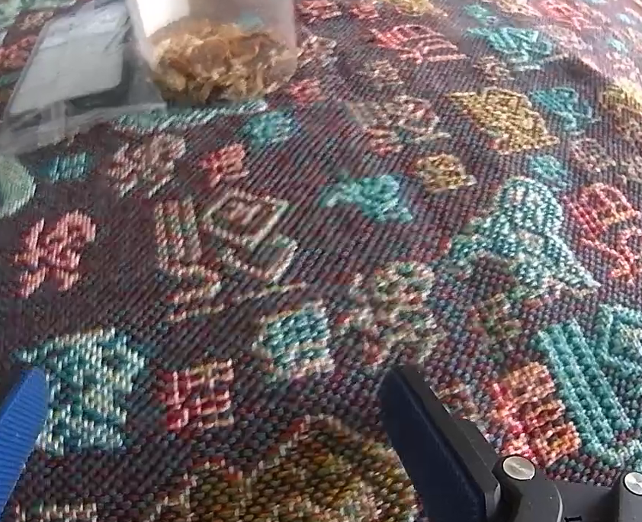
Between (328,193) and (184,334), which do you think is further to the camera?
(328,193)

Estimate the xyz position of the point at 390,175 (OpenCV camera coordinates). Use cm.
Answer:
(2.8, -3.3, 18.4)

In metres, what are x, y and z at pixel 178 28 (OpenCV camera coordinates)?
(-0.061, -0.107, 0.190)

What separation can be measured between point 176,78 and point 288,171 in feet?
0.27

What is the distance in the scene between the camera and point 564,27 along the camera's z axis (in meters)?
0.29

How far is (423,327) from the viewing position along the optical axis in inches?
5.52

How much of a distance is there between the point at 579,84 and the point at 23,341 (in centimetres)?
29.6

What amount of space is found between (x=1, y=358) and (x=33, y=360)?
14mm

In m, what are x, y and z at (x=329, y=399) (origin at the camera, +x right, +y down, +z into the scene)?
(0.003, 0.038, 0.126)

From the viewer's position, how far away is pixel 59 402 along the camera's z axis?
0.12 metres

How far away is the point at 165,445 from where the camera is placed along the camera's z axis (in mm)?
116

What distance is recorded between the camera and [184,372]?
0.428 feet

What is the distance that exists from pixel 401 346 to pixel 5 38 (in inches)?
15.83

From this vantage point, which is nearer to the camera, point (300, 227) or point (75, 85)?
point (300, 227)

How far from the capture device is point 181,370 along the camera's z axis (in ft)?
0.43

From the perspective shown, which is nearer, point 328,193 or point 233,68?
point 328,193

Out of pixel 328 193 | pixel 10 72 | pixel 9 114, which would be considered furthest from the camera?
pixel 10 72

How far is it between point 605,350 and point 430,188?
9.0cm

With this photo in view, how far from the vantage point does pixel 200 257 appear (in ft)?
0.52

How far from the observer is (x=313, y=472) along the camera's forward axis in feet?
0.37

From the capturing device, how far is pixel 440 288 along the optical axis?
14.9cm

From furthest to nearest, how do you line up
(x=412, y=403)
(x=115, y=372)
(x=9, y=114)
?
1. (x=9, y=114)
2. (x=115, y=372)
3. (x=412, y=403)

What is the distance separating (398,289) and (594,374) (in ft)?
0.24
